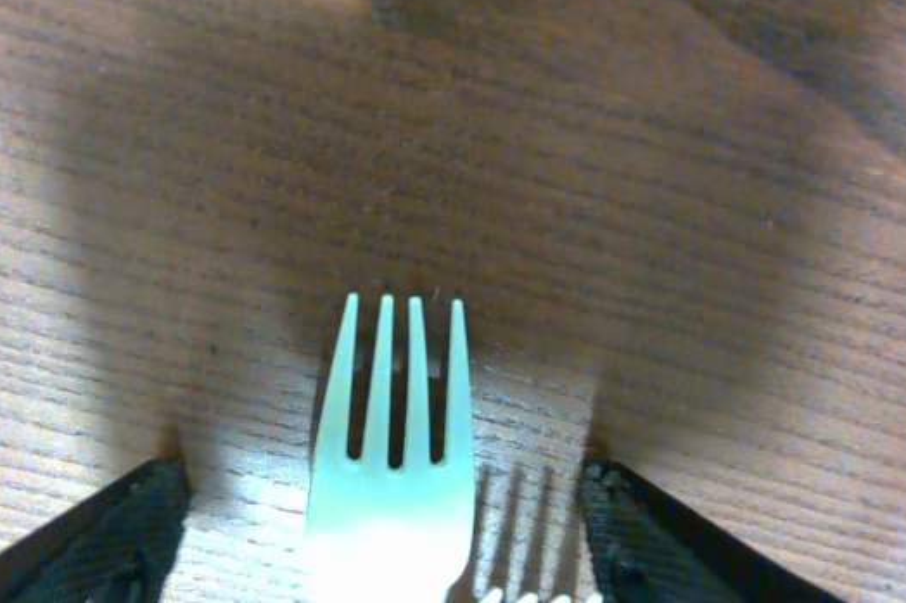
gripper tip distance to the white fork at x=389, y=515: 1.2 cm
